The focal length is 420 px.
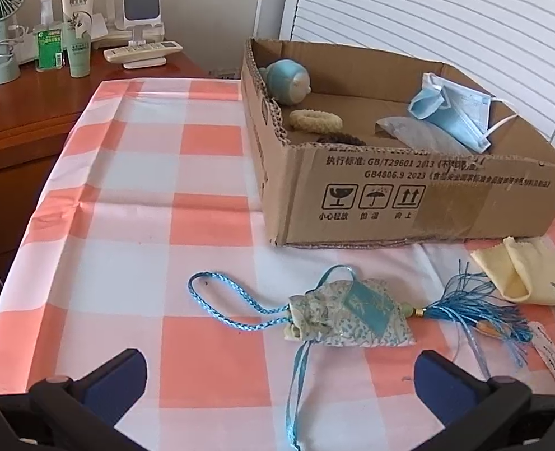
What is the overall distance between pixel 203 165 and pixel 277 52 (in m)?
0.172

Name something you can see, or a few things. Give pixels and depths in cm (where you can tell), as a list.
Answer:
- checked cloth (196, 344): 21.4 cm
- box (403, 193): 26.0 cm
- blue round toy (288, 80): 38.5 cm
- cream ring (316, 121)

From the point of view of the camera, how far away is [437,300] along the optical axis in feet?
0.845

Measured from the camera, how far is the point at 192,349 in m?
0.210

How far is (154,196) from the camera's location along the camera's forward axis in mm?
299

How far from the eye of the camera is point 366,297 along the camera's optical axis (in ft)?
0.745

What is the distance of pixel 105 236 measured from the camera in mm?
261

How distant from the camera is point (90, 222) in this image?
0.266m

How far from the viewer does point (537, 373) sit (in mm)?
219

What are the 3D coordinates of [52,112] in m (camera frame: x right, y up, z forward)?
(-0.307, 0.160, 0.501)

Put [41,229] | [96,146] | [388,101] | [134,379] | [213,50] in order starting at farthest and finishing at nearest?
1. [213,50]
2. [388,101]
3. [96,146]
4. [41,229]
5. [134,379]

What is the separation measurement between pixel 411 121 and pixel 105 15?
27.69 inches

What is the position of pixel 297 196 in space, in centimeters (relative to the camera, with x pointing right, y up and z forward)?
(1.2, 1.7, 24.8)

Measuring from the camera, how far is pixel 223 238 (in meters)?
0.277

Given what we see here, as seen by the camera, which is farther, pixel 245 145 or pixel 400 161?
pixel 245 145

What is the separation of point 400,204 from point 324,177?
6.1 cm

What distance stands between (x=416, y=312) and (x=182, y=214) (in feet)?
0.557

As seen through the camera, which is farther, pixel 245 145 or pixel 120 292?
pixel 245 145
